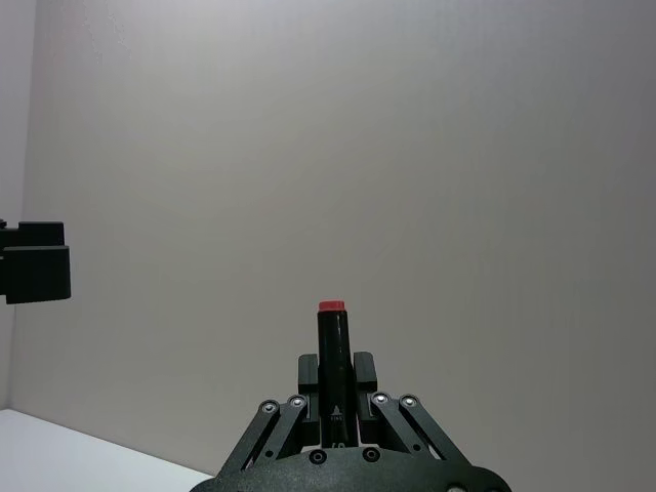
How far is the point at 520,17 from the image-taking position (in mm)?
377

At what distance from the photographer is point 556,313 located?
0.345 metres

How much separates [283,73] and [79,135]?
40.6cm

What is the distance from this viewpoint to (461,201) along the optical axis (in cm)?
38.9

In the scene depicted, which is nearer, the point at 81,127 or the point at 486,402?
the point at 486,402

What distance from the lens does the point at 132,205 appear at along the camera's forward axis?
0.601 metres

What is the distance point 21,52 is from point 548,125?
86.5 centimetres

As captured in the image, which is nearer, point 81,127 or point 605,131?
point 605,131

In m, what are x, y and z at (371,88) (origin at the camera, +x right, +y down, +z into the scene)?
(0.051, -0.174, 0.442)

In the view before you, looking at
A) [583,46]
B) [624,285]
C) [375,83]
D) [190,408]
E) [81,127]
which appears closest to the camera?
[624,285]

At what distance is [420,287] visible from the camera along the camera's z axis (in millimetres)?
402

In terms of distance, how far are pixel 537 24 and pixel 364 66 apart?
0.172 m

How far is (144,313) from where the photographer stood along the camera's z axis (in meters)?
0.576

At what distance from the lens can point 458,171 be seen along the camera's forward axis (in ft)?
1.287

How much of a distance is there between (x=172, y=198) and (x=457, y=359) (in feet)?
1.391

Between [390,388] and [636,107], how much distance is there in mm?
331

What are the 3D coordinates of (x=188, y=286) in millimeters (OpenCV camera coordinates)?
(-184, 54, 543)

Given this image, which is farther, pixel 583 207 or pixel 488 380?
pixel 488 380

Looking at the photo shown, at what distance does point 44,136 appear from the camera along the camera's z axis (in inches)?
28.66

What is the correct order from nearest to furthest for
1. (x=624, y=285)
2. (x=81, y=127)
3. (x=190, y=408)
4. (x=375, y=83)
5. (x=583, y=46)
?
(x=624, y=285)
(x=583, y=46)
(x=375, y=83)
(x=190, y=408)
(x=81, y=127)

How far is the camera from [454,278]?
387mm

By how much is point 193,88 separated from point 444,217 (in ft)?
1.299

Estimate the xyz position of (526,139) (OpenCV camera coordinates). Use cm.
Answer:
(18.3, -9.7, 36.6)
